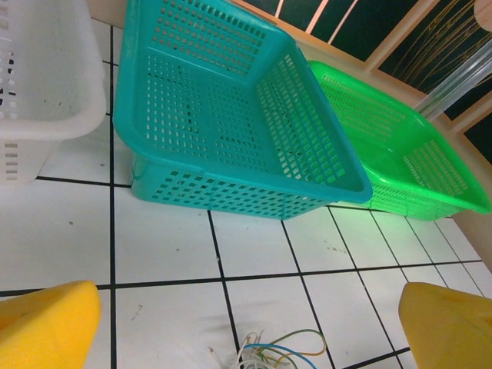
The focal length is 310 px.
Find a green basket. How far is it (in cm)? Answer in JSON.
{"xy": [381, 138], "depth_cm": 67.1}
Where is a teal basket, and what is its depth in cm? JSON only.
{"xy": [227, 123], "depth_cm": 44.2}
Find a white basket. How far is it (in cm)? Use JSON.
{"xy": [51, 72], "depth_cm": 24.8}
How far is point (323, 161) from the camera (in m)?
0.373
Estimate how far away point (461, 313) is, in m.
0.071
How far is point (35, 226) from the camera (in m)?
0.237
